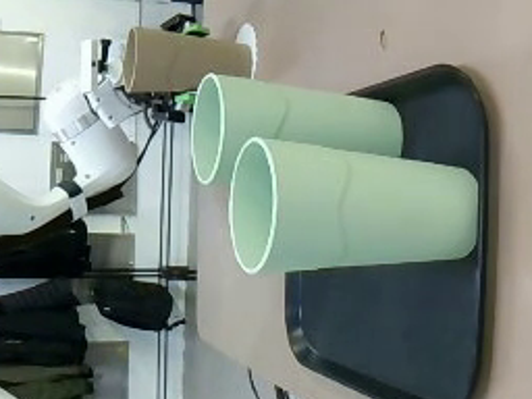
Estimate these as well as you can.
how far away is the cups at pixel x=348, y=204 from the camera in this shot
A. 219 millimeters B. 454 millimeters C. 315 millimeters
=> B.
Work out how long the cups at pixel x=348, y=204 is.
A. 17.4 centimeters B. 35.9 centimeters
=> A.
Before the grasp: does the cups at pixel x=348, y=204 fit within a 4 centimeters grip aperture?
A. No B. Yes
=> A.
